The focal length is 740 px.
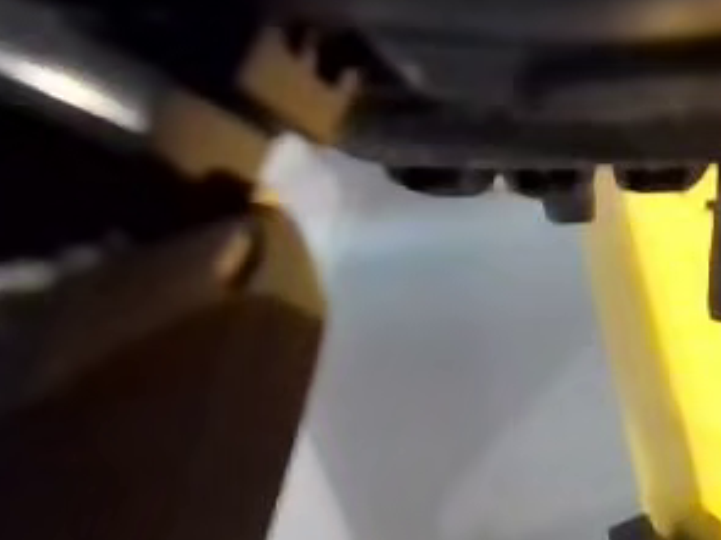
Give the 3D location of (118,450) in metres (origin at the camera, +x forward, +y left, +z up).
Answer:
(0.055, 0.016, -0.013)

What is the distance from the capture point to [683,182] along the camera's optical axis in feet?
0.256

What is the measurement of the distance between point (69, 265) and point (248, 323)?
0.015 meters

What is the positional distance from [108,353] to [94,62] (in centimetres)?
2.0

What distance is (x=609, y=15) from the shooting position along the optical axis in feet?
0.162

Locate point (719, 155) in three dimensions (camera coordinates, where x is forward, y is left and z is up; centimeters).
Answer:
(6.5, -3.4, 1.1)

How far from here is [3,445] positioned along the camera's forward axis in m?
0.049

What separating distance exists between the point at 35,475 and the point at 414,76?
3.8 cm

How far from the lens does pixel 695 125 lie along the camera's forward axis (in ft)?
0.197

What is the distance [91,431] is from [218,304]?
0.011m

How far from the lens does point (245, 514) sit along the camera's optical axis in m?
0.065

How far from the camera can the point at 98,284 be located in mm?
49

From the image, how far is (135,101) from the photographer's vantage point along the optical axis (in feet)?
0.184

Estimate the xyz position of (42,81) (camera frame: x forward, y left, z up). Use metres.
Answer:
(0.056, 0.020, 0.012)

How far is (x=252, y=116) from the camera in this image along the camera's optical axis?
0.196ft

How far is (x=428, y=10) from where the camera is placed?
0.053 metres
